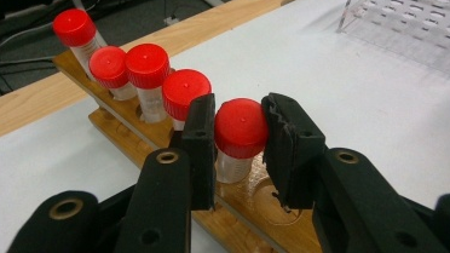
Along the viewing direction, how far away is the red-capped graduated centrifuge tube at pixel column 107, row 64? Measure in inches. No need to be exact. 5 inches
